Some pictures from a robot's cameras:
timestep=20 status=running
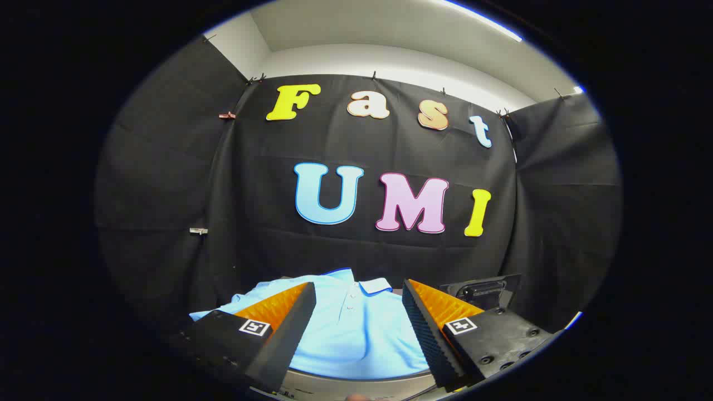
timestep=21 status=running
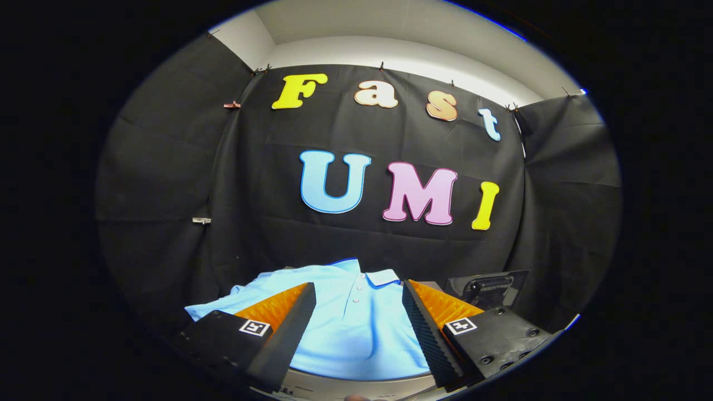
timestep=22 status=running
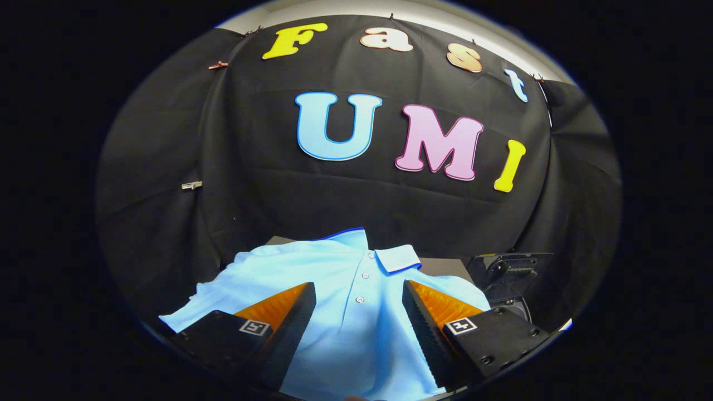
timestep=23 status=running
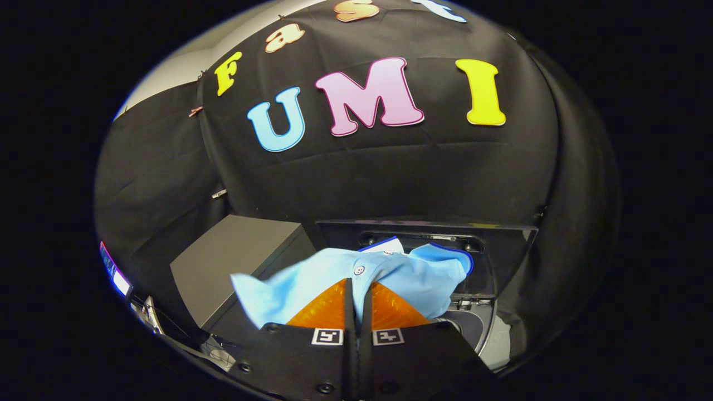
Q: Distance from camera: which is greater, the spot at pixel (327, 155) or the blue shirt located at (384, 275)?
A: The spot at pixel (327, 155)
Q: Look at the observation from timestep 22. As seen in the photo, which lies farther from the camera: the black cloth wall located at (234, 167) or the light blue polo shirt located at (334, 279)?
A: The black cloth wall
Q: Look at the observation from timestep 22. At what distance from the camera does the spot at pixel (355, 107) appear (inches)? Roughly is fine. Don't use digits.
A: Twenty-three inches
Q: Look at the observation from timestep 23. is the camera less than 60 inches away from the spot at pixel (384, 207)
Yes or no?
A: Yes
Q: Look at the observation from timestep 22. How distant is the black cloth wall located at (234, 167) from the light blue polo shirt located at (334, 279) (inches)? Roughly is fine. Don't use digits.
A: Thirty inches
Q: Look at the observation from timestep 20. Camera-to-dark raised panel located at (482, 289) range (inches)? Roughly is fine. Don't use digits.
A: Sixteen inches
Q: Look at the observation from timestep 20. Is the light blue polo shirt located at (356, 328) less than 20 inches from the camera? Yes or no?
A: Yes
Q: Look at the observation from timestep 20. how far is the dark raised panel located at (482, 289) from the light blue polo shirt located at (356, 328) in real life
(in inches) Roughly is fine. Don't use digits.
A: Sixteen inches
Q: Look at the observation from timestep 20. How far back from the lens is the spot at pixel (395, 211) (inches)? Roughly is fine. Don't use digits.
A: Thirty-five inches
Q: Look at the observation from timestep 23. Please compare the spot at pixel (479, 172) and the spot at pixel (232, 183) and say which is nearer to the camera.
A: The spot at pixel (479, 172)
